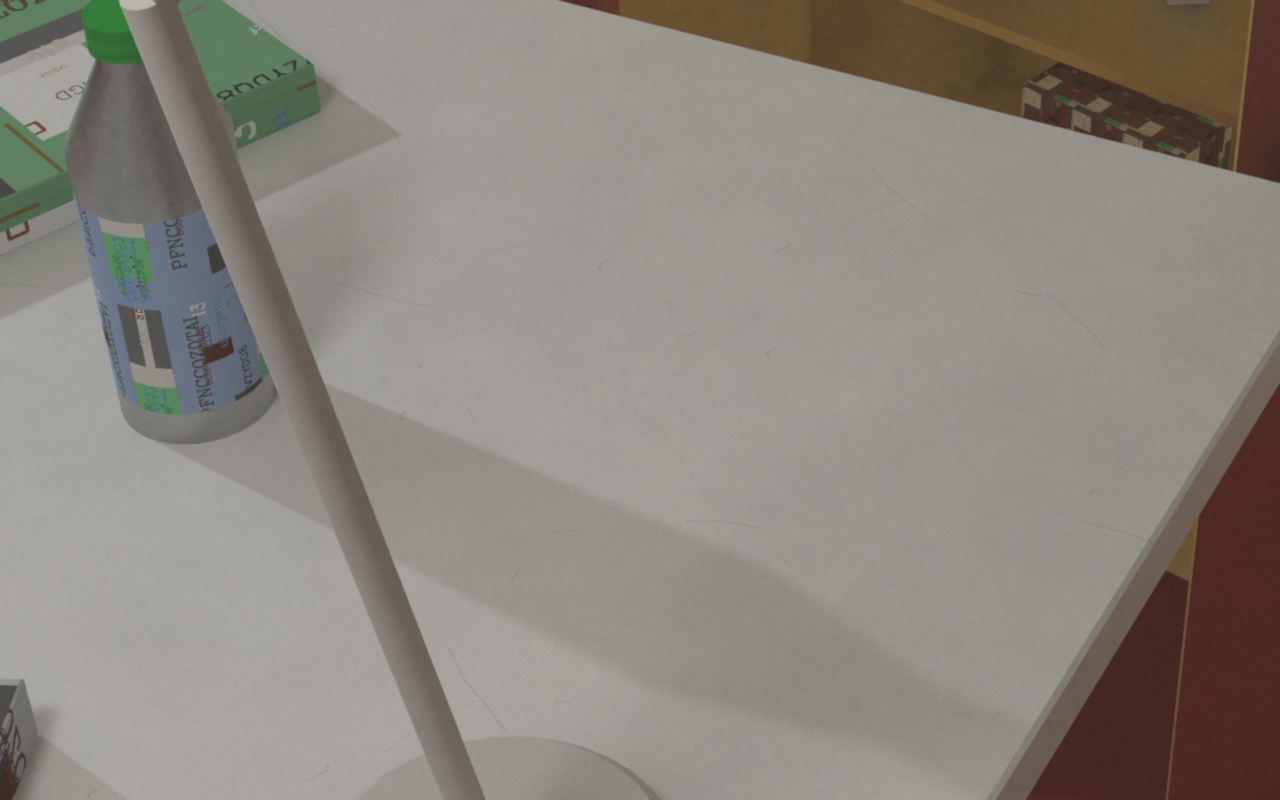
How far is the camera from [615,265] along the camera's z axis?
1099 mm

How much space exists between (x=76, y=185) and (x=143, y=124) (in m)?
0.040

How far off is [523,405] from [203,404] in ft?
0.403

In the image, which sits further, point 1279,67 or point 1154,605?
point 1154,605

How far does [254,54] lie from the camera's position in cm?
119.4

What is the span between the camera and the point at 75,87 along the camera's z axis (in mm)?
1180

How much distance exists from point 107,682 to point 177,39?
37.9 cm

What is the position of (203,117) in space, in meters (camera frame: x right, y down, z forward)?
(-0.101, -0.065, 0.612)

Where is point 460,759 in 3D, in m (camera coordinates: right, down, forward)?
(-0.053, 0.106, 0.781)

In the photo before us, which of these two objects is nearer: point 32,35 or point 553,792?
point 553,792

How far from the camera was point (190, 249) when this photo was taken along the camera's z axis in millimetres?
968

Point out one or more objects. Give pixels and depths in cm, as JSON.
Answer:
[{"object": "bottle", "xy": [157, 256], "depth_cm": 96.6}]

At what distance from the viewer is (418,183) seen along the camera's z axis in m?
1.154

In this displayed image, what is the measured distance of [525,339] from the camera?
3.487 ft

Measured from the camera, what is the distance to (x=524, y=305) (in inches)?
42.55

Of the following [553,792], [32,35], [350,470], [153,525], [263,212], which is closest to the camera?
[350,470]

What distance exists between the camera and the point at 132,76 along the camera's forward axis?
3.079 ft

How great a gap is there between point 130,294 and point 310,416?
321mm
